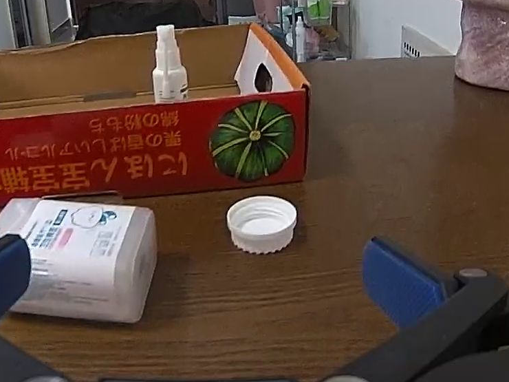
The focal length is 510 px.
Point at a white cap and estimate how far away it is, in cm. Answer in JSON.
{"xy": [260, 222], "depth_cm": 29.8}
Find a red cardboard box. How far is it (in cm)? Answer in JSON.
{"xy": [85, 151], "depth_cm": 34.1}
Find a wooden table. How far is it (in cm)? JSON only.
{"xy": [402, 172], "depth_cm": 36.3}
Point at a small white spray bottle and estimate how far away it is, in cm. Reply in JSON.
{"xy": [170, 69], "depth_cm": 42.4}
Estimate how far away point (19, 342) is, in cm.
23.2
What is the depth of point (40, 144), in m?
0.336
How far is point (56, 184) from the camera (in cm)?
35.1
